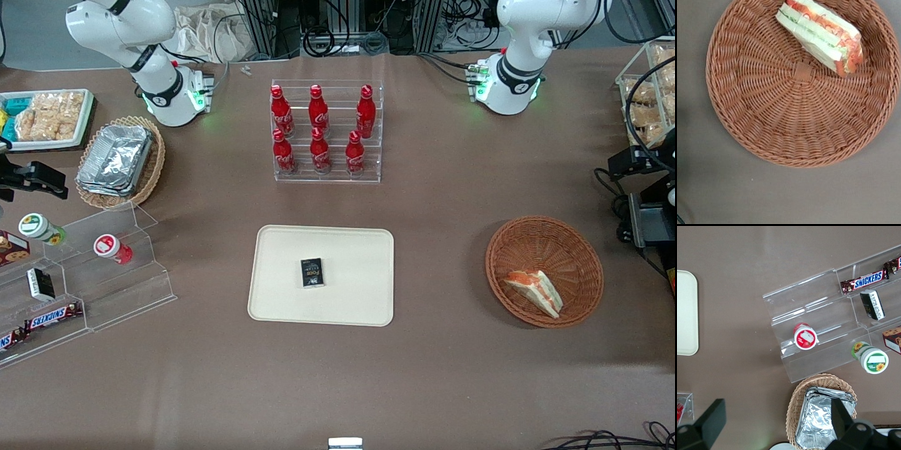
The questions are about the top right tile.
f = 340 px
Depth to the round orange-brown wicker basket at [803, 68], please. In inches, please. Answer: 21.6 in
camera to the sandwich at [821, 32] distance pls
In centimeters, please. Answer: 45.5 cm
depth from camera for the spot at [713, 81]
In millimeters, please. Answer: 531 mm
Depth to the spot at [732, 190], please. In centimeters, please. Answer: 62.6 cm
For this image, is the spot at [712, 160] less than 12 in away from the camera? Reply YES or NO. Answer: NO
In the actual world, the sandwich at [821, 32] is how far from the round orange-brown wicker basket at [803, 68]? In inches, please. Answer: 4.0 in
